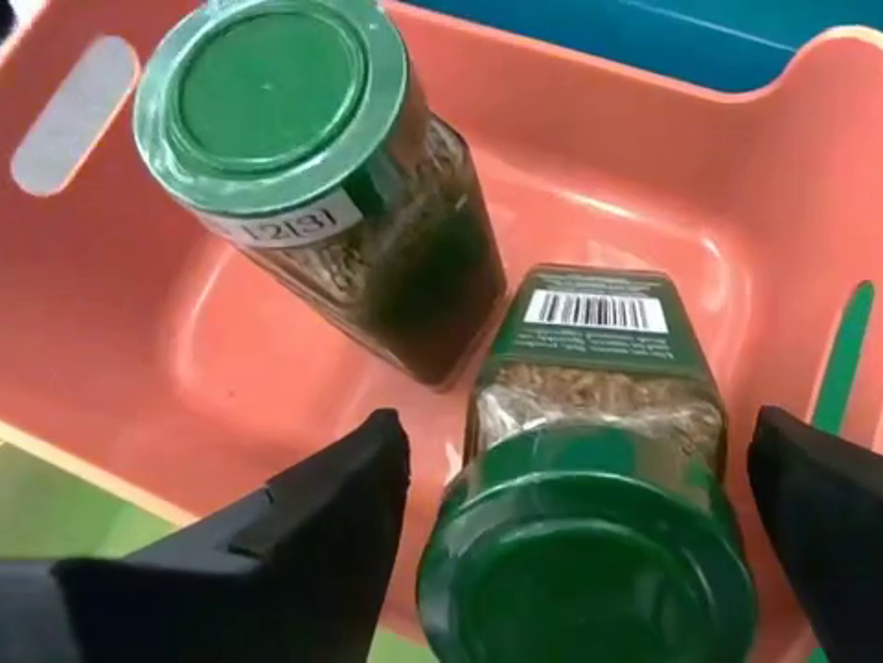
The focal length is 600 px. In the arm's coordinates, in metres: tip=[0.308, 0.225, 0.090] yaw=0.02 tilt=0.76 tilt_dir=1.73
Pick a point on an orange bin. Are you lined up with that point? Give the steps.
Orange bin: pixel (665, 203)
Where the gripper would land, going straight down: (577, 441)
Gap right in the image ≈ 0.028 m
Gap up in the image ≈ 0.087 m
Image right, in the arm's axes = (cos(yaw), sin(yaw)) = (cos(0.02), sin(0.02)) = (1.000, 0.020)
Image up, in the arm's axes = (-sin(yaw), cos(yaw)) = (-0.020, 1.000)
Move = gap right * image right + gap up * image up = 0.028 * (1.000, 0.020) + 0.087 * (-0.020, 1.000) = (0.026, 0.088) m
Goal = tip + move = (0.308, 0.225) + (0.026, 0.088) = (0.334, 0.313) m
Distance to move = sqrt(0.026^2 + 0.088^2) = 0.092 m
Lined up (within 0.02 m)? 0.092 >= 0.02, so no
